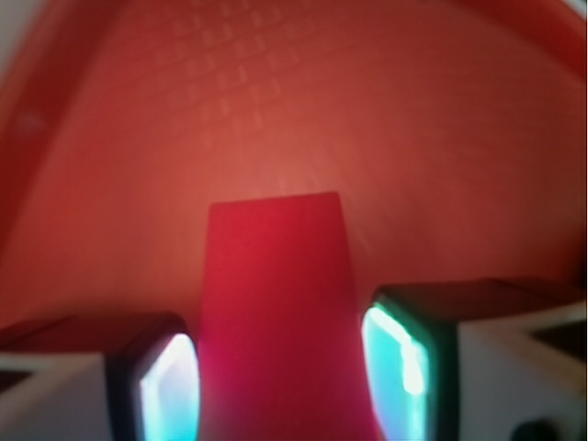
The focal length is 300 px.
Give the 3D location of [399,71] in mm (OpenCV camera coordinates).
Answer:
(42, -54, 103)

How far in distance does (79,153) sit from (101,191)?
0.019m

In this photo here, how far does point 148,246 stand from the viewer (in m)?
0.109

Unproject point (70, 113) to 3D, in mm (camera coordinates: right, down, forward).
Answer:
(-84, -45, 116)

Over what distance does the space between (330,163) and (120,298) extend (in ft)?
0.294

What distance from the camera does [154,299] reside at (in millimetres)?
107

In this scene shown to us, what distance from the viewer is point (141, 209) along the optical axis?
11.0 cm

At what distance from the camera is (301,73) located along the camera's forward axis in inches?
4.21

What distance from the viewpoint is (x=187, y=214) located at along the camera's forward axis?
0.108 metres

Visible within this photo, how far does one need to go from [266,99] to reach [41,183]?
0.095 meters

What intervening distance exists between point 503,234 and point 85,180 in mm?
151

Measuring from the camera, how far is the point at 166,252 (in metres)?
0.108

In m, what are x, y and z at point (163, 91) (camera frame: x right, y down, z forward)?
(-0.044, -0.051, 0.112)

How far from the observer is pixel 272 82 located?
10.8 cm

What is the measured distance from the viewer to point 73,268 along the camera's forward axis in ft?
0.367

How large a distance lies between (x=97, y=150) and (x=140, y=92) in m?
0.028

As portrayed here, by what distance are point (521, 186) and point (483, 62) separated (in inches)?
1.80

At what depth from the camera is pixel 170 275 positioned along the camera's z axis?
0.351ft
